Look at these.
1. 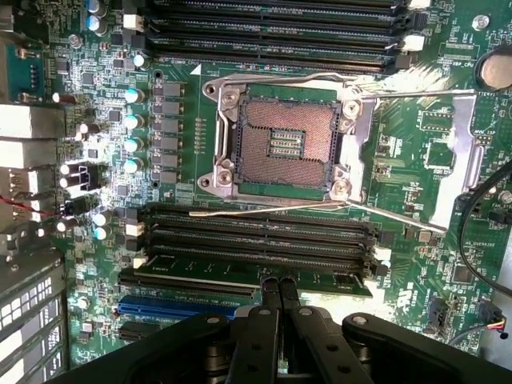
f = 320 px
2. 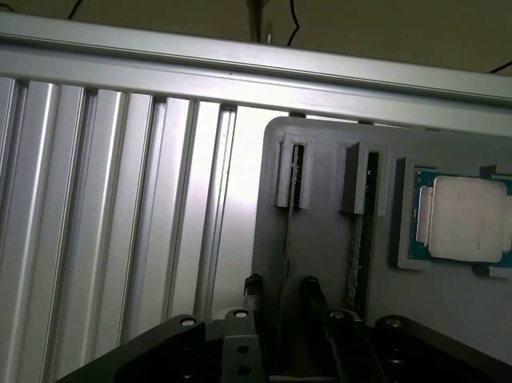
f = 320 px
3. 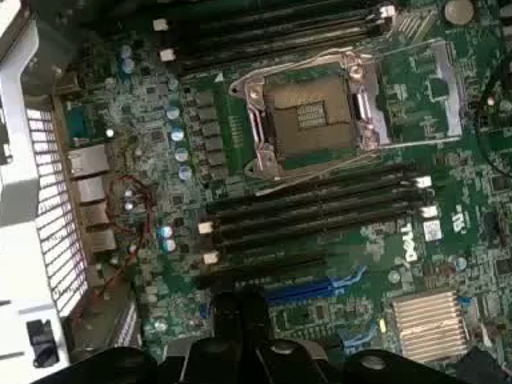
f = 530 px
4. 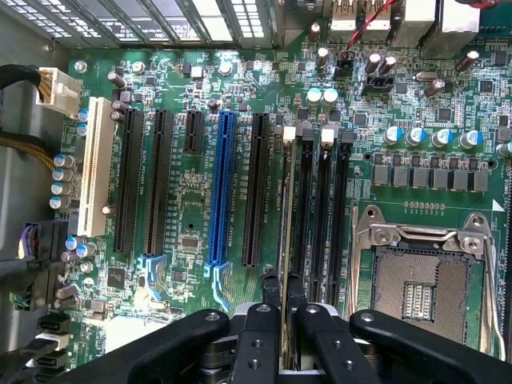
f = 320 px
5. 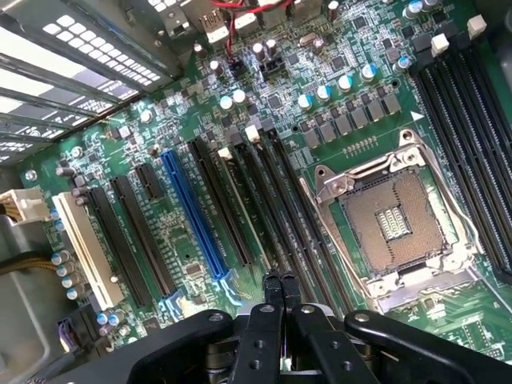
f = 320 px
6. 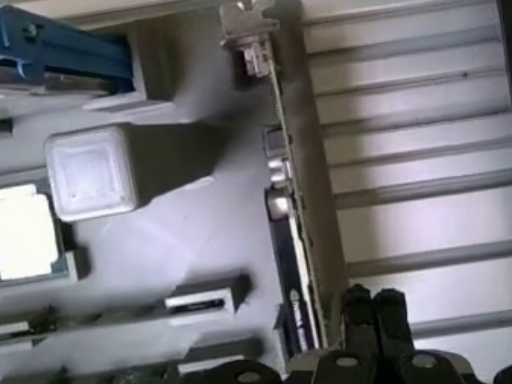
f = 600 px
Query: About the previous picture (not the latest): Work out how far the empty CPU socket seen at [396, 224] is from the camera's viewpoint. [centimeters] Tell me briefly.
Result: The empty CPU socket seen at [396, 224] sits about 19.7 cm away.
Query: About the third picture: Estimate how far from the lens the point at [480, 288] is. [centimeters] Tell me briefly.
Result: The point at [480, 288] sits about 38.5 cm away.
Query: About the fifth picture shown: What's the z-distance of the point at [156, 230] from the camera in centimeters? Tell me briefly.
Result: Somewhere near 22.2 cm.
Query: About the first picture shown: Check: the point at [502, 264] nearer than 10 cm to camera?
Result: No.
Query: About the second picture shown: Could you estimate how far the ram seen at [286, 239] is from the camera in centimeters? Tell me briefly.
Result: It's roughly 15.8 cm from the lens.
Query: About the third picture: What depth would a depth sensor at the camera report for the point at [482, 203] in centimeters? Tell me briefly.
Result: Maybe 38.1 cm.
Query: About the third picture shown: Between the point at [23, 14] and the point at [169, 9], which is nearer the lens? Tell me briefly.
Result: The point at [23, 14], by the look of it.
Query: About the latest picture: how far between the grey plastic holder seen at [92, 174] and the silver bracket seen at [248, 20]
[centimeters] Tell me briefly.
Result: I'd say 7.2 cm.
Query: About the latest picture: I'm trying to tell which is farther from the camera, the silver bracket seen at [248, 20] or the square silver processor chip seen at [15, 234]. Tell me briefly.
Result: It's the square silver processor chip.
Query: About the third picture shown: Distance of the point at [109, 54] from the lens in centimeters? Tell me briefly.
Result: 34.1 cm from the camera.
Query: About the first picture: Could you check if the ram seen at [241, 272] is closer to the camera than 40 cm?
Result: Yes.
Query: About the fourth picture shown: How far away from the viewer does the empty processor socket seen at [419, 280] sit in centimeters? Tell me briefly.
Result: The empty processor socket seen at [419, 280] sits about 17.3 cm away.
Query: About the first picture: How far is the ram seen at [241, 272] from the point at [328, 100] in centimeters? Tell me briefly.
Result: ~11.3 cm
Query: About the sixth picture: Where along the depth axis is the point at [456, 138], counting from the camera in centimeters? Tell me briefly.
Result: Approximately 31.7 cm.
